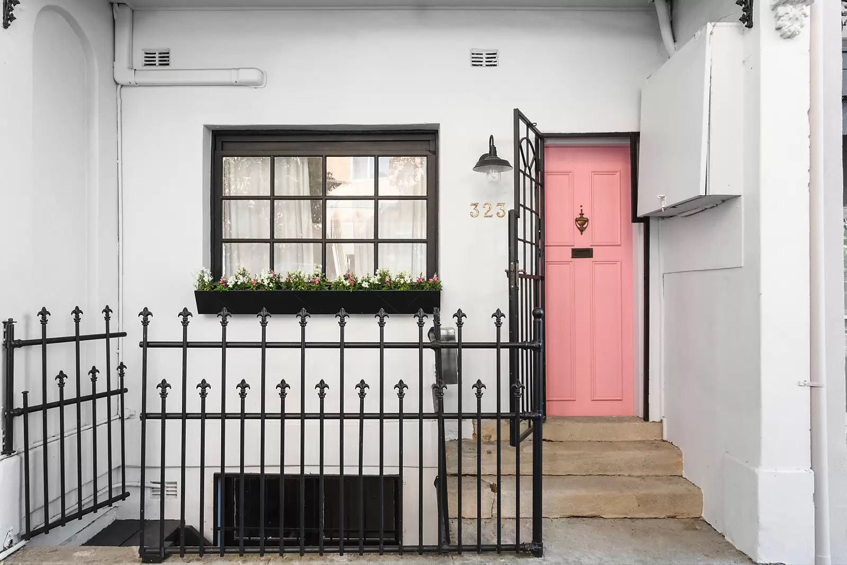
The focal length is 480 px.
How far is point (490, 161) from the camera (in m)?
3.564
